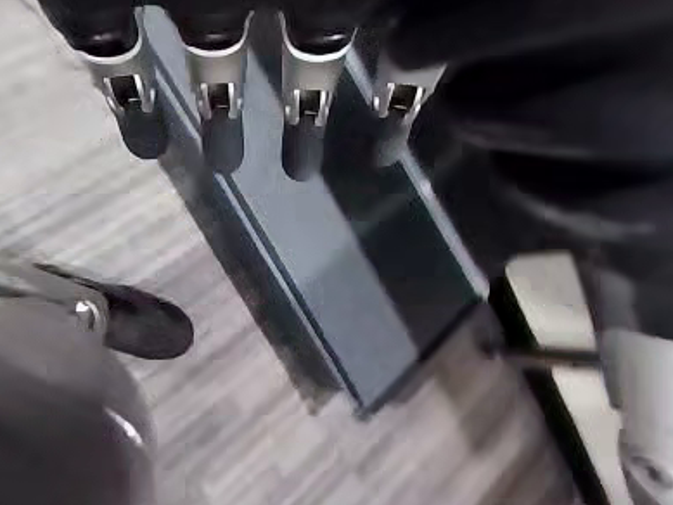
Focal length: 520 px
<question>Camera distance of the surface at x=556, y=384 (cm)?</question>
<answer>Depth: 91.6 cm.</answer>
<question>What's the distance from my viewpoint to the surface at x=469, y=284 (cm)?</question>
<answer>The depth is 67.9 cm.</answer>
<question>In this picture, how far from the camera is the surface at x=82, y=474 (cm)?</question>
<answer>Estimated at 16.6 cm.</answer>
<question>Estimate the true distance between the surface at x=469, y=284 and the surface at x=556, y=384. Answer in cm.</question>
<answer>Estimated: 36.2 cm.</answer>
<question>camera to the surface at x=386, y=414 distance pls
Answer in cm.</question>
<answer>I'd estimate 75.3 cm.</answer>
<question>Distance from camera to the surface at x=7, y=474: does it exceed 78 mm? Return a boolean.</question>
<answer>True</answer>
